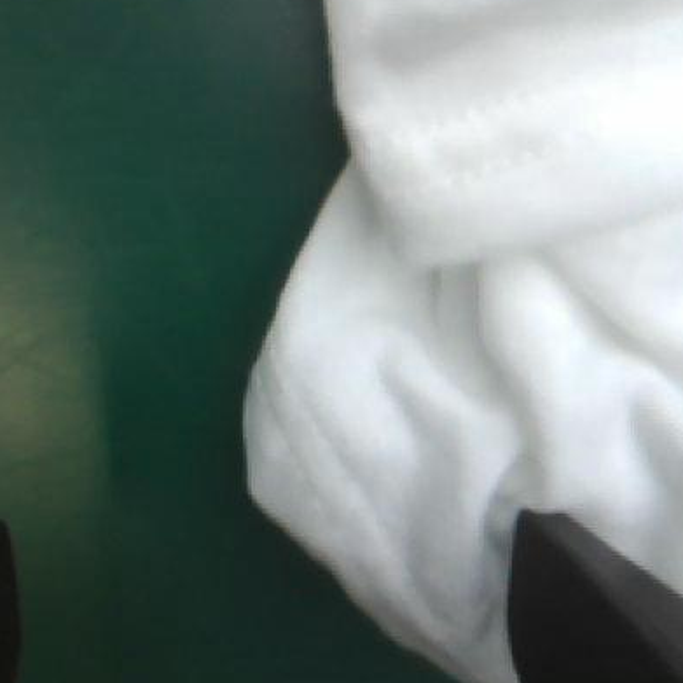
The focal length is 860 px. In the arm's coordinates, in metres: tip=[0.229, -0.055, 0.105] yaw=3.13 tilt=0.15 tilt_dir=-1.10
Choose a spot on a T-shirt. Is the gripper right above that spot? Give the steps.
T-shirt: at (542, 324)
Spot straight below the gripper: (273, 514)
Error right in the picture ≈ 0.037 m
Error up in the picture ≈ 0.034 m
Picture right, in the arm's axes = (cos(yaw), sin(yaw)) = (cos(3.13), sin(3.13)) = (-1.000, 0.012)
Picture up, in the arm's axes = (-sin(yaw), cos(yaw)) = (-0.012, -1.000)
Move = error right × picture right + error up × picture up = 0.037 × (-1.000, 0.012) + 0.034 × (-0.012, -1.000) = (-0.037, -0.034) m
Target = tip + move = (0.229, -0.055) + (-0.037, -0.034) = (0.192, -0.089) m
Length of the move = √((-0.037)² + (-0.034)²) = 0.050 m
Lined up (within 0.02 m)? 0.050 ≥ 0.02, so no
